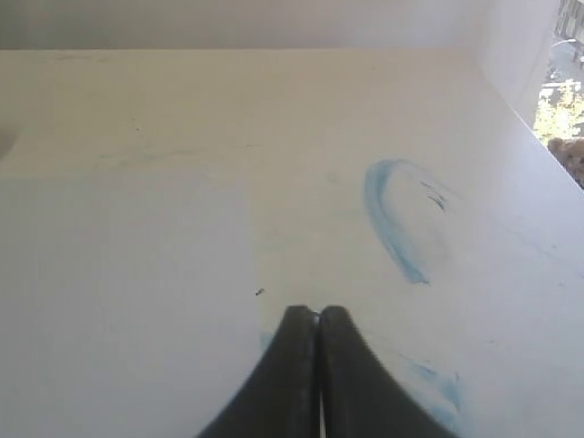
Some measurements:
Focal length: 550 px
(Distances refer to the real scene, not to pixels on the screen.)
Question: Please compute the straight-line distance between the point at 190,185 and the point at 226,357.
Answer: 17.3 cm.

Question: Please compute the straight-line distance between the point at 78,280 and the point at 383,118.
Answer: 32.3 cm.

Question: Please compute the straight-line distance between the point at 320,62 and the point at 96,9.
Answer: 28.3 cm.

Question: Is the gap between the camera and the point at 78,280 smaller than 20 cm?
Answer: No.

Question: How far into the scene is the point at 226,357, counting from the camera?
Answer: 30.5 cm.

